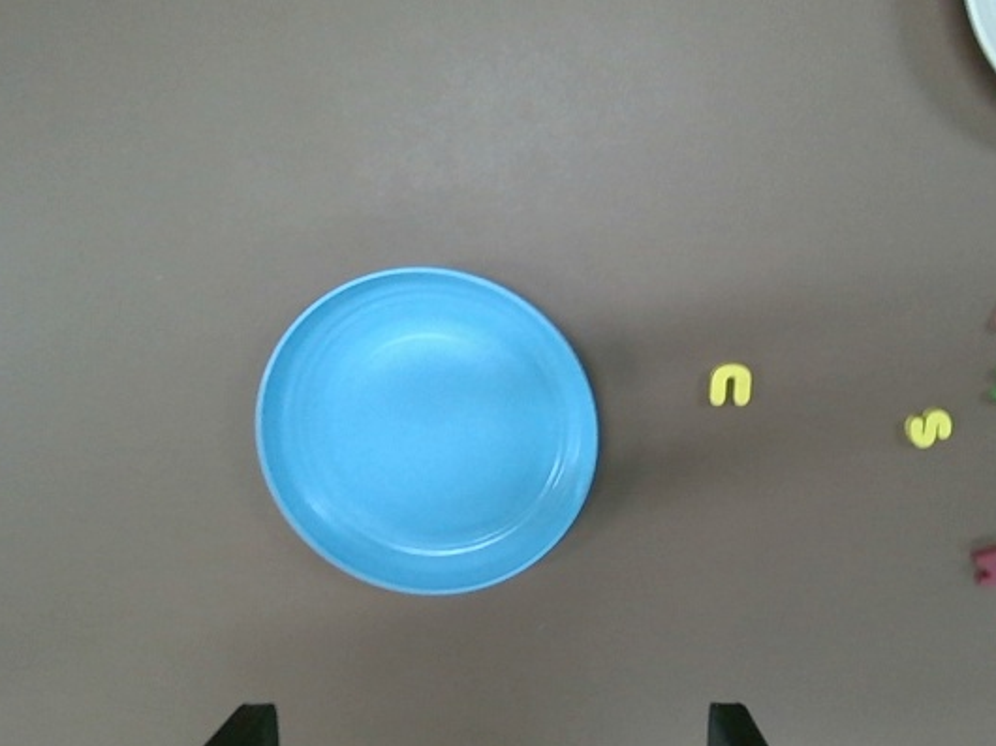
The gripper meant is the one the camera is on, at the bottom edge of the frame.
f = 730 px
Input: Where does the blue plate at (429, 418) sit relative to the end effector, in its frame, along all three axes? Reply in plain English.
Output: Expressed in the hand's own frame, the displacement to the blue plate is 6 centimeters left, 5 centimeters up and 28 centimeters forward.
